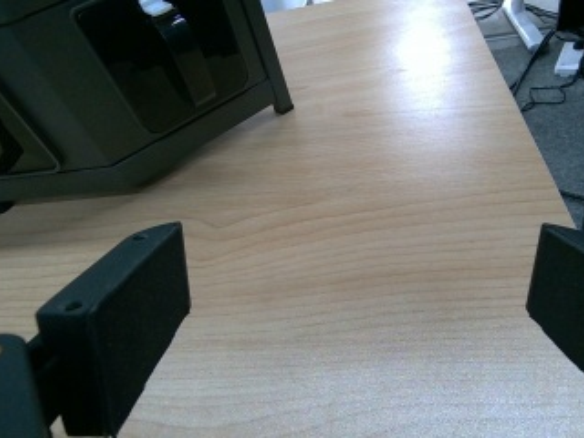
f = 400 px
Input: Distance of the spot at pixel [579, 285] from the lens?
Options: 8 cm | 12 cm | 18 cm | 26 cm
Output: 8 cm
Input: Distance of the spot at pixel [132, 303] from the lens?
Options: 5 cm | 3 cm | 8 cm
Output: 8 cm
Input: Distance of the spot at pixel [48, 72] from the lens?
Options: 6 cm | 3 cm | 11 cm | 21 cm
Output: 21 cm
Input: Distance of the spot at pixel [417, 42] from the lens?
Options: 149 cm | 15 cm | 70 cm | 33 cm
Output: 33 cm
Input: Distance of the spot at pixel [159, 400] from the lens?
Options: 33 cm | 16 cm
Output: 16 cm
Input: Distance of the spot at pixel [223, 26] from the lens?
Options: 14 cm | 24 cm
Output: 24 cm
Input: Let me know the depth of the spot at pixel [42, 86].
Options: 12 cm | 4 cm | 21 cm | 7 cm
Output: 21 cm
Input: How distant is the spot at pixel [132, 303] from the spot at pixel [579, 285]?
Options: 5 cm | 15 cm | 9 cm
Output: 9 cm
